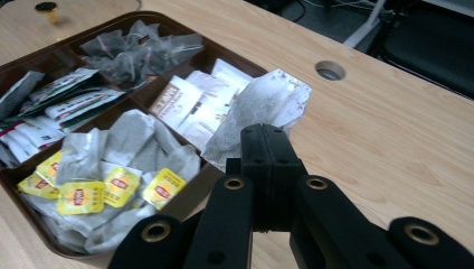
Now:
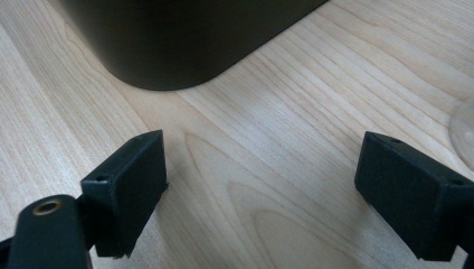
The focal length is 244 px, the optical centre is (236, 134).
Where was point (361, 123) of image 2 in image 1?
out of view
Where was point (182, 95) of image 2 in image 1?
out of view
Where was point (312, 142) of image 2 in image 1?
out of view
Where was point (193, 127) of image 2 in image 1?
out of view
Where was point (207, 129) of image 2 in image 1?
out of view
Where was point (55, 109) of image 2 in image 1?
out of view
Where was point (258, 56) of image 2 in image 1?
hidden
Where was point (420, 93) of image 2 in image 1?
[265, 248]
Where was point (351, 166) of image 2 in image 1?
out of view
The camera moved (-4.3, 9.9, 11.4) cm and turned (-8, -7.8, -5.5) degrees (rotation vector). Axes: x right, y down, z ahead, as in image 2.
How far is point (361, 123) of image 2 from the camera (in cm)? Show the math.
In image 1: out of view, so can't triangulate
Depth ≈ 11.3 cm
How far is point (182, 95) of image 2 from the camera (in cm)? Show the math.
In image 1: out of view, so can't triangulate
Depth ≈ 12.1 cm
